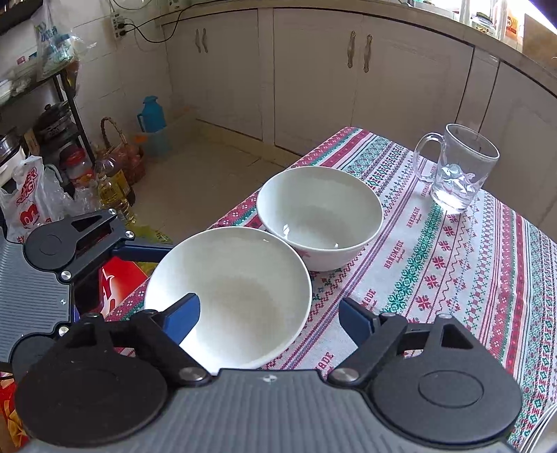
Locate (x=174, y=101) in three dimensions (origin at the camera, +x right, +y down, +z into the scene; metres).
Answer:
(-0.626, -0.908, 1.454)

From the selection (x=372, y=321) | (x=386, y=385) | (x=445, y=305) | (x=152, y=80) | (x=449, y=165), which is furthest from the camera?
(x=152, y=80)

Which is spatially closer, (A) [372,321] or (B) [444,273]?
(A) [372,321]

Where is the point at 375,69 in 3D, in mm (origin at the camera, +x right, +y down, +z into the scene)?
(358, -569, 683)

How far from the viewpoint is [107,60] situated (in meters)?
0.96

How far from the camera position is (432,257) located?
23.7cm

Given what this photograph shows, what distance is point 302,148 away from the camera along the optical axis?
1.13 m

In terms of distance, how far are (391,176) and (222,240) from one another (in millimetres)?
261

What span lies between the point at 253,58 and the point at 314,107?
364 millimetres

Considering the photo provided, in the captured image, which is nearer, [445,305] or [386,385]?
[386,385]

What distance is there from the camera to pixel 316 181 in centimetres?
25.3

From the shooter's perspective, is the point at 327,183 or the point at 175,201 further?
the point at 175,201

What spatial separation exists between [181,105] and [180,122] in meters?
0.20

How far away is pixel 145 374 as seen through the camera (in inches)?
2.05

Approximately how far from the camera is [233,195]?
3.823 ft

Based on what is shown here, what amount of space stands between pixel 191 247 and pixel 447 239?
27.4cm

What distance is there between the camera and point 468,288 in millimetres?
209

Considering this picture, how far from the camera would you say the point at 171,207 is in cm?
112.5

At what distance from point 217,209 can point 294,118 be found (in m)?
0.53

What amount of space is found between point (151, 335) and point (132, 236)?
0.13 metres

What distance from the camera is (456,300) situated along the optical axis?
0.20m

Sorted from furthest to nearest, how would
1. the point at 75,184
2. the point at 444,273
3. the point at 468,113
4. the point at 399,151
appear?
the point at 75,184, the point at 468,113, the point at 399,151, the point at 444,273

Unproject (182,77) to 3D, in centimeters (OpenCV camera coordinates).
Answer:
(-53.3, -98.7, 130.1)
